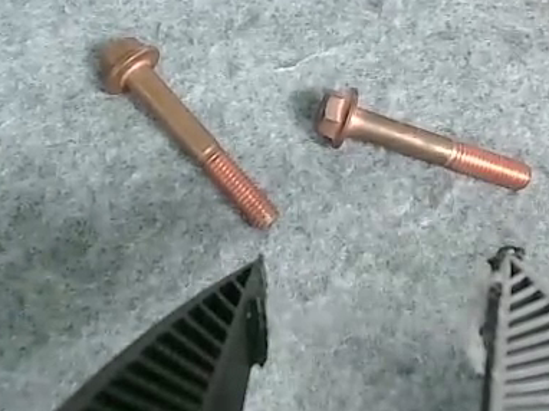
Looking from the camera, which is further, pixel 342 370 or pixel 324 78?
pixel 324 78

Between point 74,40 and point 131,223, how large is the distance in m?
0.069

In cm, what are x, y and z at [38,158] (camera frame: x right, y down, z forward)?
(-7.4, -1.5, 20.9)

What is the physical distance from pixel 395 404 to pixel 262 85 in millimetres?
113

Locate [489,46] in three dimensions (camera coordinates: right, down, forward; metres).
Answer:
(0.081, -0.060, 0.240)

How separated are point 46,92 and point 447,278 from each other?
0.145 metres

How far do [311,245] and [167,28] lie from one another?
0.305 ft

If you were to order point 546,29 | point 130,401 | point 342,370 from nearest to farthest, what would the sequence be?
point 130,401 < point 342,370 < point 546,29

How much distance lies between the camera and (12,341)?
0.624 ft

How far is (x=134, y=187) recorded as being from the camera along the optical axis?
0.685 feet

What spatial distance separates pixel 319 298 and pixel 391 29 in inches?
4.15

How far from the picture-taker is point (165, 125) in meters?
0.212

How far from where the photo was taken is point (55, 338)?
192mm

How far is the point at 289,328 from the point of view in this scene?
19.9cm

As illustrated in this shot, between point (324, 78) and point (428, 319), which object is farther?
point (324, 78)

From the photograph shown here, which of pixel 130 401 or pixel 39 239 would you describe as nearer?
pixel 130 401

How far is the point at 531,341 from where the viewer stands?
99mm

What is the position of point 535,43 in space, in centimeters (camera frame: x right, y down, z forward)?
(10.0, -6.2, 24.2)

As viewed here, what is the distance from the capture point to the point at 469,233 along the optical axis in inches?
8.43

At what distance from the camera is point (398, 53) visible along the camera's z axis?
0.235 metres

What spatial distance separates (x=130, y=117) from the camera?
0.217m

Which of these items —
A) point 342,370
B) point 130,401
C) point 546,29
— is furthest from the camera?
point 546,29

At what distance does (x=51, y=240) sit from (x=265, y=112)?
0.262 feet
